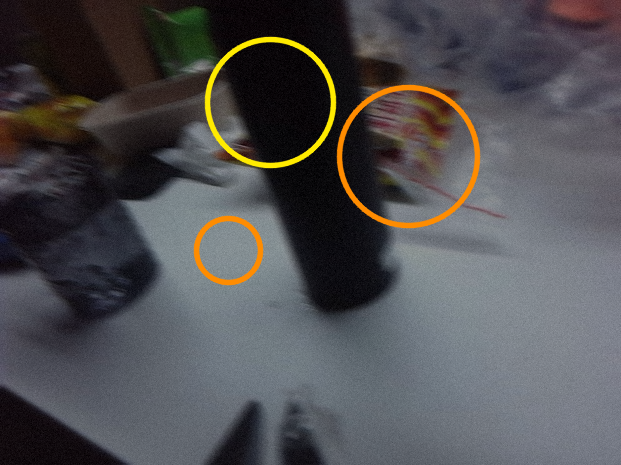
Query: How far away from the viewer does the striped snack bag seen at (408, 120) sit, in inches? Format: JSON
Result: {"value_in": 14.2}
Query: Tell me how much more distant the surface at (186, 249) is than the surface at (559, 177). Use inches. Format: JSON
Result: {"value_in": 1.9}
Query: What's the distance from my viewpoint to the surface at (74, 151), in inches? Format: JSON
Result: {"value_in": 24.5}
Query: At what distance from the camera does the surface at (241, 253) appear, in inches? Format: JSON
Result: {"value_in": 13.6}
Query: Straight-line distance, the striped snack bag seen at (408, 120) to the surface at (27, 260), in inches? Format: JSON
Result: {"value_in": 11.8}
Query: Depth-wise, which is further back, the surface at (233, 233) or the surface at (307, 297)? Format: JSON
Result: {"value": "surface at (233, 233)"}
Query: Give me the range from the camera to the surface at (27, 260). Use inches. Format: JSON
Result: {"value_in": 11.8}
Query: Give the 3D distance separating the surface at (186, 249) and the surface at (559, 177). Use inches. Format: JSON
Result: {"value_in": 11.5}
